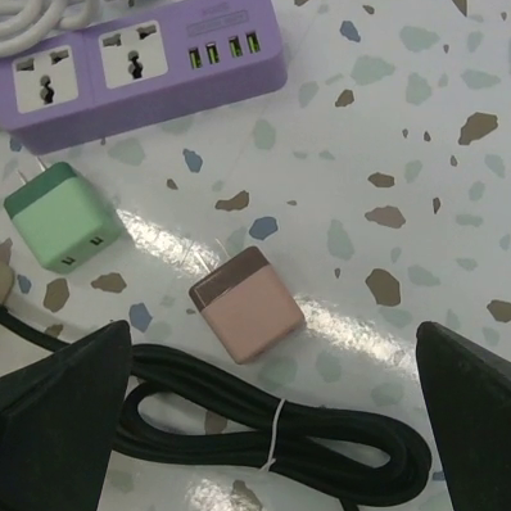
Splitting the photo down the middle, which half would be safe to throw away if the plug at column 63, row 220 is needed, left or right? right
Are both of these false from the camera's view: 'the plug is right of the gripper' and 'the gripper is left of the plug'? yes
